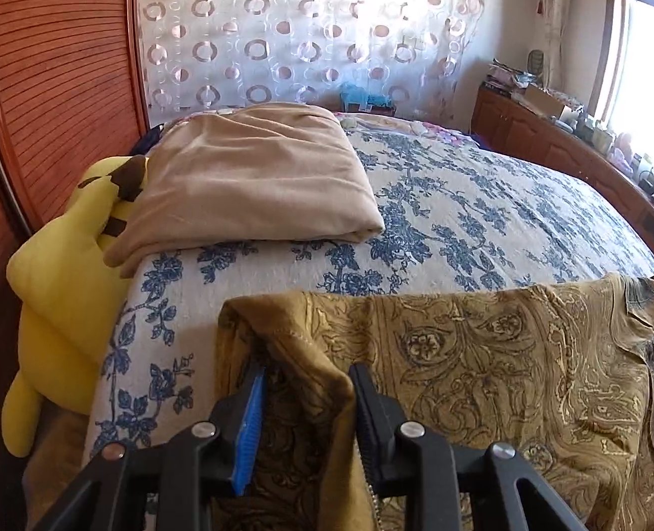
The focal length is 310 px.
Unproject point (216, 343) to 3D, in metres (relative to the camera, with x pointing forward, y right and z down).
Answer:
(0.132, -0.051, 0.035)

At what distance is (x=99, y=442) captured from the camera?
0.089 meters

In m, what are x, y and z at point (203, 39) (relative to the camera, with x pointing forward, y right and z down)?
(1.407, -0.723, -1.422)

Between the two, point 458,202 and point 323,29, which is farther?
point 323,29

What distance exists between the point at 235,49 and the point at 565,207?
1943mm

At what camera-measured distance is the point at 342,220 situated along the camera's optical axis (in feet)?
0.598

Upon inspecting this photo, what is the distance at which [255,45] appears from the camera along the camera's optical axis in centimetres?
150.9

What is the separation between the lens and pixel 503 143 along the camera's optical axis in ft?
5.745

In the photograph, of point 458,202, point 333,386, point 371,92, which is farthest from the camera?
point 371,92

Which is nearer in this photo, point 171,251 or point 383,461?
point 383,461

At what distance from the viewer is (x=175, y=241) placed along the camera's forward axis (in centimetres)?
17.1

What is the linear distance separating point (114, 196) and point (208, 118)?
0.156 m

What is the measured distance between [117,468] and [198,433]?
25 millimetres

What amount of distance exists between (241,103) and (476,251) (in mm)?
1999

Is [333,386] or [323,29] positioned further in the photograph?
[323,29]

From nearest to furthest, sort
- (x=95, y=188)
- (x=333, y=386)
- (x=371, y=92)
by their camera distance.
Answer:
(x=333, y=386)
(x=95, y=188)
(x=371, y=92)

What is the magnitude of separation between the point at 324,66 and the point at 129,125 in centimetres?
134.9

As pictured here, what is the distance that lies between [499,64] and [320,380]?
2470mm

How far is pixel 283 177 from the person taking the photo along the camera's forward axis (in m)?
0.191

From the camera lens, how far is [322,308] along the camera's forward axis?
140 millimetres

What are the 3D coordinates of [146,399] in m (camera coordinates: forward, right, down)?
(0.109, -0.079, 0.058)

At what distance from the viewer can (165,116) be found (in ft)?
5.573

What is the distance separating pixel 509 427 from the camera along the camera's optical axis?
0.341ft
